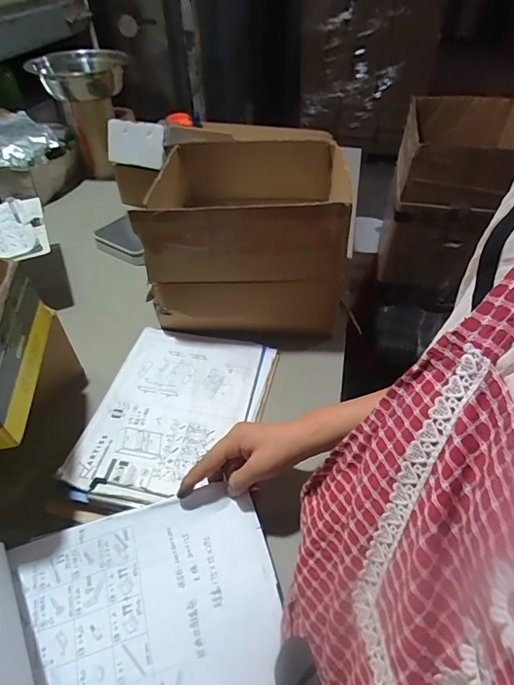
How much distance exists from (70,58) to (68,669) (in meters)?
1.385

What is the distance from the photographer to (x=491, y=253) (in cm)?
22.5

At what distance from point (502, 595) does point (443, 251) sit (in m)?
1.113

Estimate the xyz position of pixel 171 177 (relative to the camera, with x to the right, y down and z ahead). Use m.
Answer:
(-0.154, -0.299, 0.728)

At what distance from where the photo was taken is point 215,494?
470mm

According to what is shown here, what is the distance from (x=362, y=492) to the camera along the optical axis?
0.238m

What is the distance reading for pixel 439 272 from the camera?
118.1 centimetres

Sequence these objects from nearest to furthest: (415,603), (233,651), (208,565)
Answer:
(415,603), (233,651), (208,565)

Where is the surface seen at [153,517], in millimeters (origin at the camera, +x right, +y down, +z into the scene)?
(-118, 199, 457)

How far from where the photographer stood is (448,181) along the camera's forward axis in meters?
0.951

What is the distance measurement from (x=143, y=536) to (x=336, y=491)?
27.6 centimetres

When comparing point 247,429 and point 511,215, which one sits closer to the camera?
point 511,215

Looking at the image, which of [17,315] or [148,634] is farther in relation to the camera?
[17,315]

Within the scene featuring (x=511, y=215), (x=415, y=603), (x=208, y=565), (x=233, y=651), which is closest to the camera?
(x=415, y=603)

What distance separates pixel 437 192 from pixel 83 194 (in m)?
0.921

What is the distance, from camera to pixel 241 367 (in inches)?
25.23

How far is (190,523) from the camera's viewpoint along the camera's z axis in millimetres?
455

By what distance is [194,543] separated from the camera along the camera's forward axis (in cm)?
44.4

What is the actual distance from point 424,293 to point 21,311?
3.499 feet

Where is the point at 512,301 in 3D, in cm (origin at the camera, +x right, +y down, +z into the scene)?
(13.0, -2.1, 20.3)

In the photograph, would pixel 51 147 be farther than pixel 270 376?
Yes

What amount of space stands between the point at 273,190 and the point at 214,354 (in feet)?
1.205

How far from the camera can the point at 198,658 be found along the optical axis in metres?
0.383
